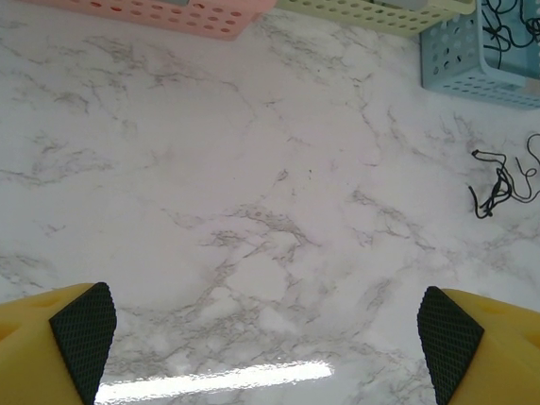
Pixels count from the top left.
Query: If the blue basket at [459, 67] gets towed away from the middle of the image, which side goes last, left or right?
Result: left
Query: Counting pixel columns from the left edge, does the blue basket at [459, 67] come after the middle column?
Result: yes
